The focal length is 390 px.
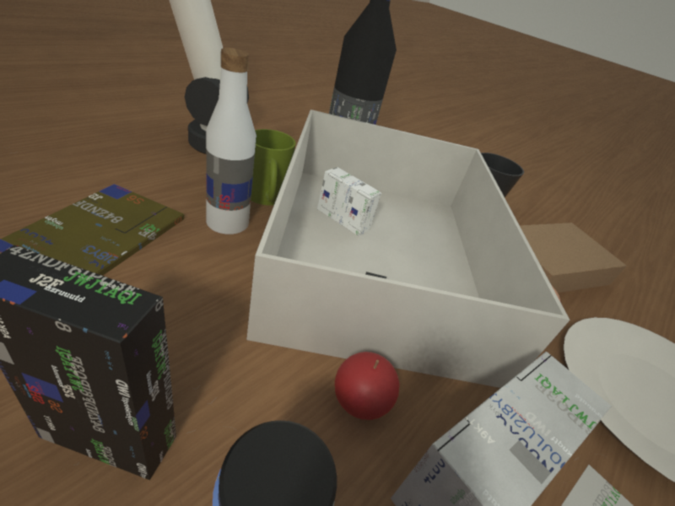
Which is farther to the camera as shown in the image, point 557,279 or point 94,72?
point 94,72

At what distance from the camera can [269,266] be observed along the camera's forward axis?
1.161 ft

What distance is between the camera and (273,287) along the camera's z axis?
1.211 feet

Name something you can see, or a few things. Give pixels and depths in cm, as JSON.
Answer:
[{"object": "bottle", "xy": [230, 148], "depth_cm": 47.1}, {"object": "box", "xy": [508, 442], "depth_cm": 27.9}]

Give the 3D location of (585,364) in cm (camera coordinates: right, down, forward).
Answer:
(30.8, 13.9, 48.4)

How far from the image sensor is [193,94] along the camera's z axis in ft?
2.160

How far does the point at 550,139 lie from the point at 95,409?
139.1 cm

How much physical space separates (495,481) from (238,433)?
21.0 cm

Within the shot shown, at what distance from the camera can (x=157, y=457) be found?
0.987 ft

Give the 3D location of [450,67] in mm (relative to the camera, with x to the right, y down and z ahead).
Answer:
(538, -882, 1849)

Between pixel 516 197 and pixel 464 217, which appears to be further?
pixel 516 197

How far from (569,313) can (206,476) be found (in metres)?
0.525

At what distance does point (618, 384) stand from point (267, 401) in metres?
0.426

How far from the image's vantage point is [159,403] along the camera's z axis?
27.2 cm

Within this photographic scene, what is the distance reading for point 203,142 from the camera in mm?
696

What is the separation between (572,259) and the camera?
23.96 inches

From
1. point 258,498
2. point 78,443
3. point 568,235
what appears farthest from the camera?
point 568,235

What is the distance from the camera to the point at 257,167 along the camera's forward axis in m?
0.588
